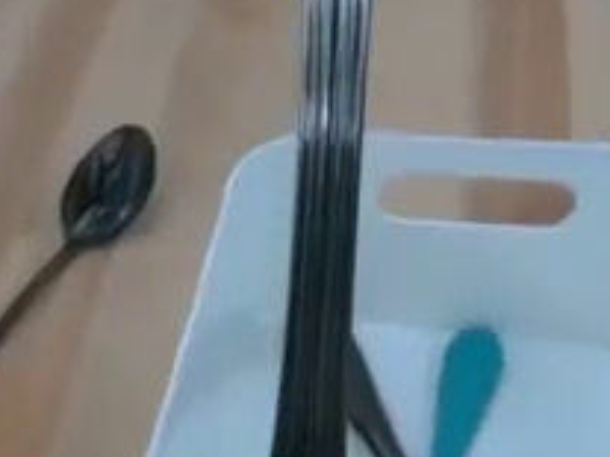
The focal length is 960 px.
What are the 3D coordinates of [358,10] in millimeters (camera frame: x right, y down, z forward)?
(5, -20, 94)

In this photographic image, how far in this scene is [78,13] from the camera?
1.672 ft

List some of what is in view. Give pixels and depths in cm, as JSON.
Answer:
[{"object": "teal spoon", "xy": [458, 399], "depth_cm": 31.4}]

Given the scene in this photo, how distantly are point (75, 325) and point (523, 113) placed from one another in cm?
21.0

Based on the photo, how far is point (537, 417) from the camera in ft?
1.018

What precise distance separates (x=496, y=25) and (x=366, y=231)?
19.7cm

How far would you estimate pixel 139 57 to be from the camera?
1.564 feet

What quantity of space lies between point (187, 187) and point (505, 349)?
0.502 ft

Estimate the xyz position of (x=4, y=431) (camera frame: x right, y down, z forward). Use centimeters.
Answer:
(-10.6, 7.1, 32.3)

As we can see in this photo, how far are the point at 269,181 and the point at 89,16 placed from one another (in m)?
0.252

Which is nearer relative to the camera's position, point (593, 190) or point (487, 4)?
point (593, 190)

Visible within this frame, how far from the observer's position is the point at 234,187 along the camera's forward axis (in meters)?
0.281

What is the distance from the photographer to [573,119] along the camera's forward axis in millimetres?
419

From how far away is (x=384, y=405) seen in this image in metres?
0.317

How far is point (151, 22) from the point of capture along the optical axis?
499 mm

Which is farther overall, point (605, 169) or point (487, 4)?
point (487, 4)

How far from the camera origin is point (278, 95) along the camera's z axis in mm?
447

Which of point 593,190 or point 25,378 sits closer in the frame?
point 593,190
